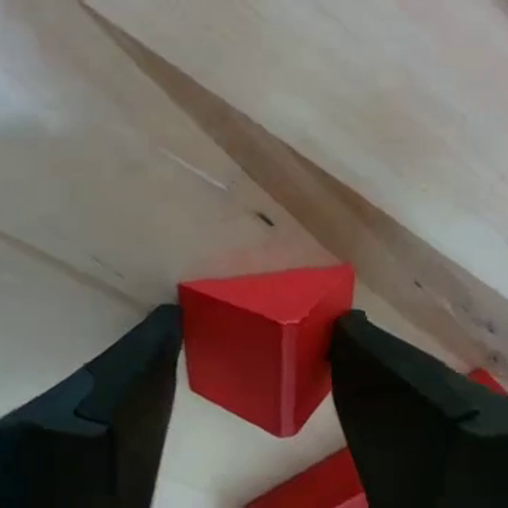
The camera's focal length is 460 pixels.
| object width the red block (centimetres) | 3.1 |
